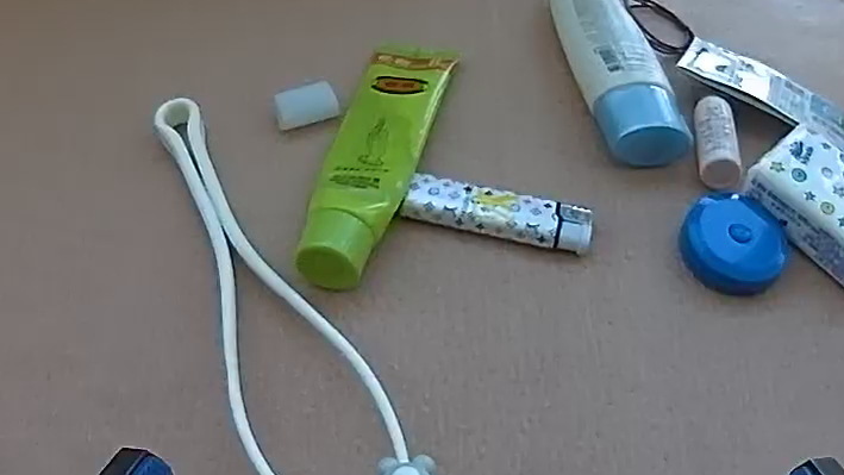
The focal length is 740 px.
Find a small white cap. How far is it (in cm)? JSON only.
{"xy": [306, 107], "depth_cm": 34.1}
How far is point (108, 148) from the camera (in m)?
0.33
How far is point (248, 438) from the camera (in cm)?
23.9
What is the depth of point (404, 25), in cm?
40.1
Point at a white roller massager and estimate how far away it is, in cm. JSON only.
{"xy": [332, 338], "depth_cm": 26.7}
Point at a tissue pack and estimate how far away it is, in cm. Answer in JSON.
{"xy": [825, 200], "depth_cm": 30.9}
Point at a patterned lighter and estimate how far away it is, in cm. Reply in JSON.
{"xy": [491, 212], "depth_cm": 31.1}
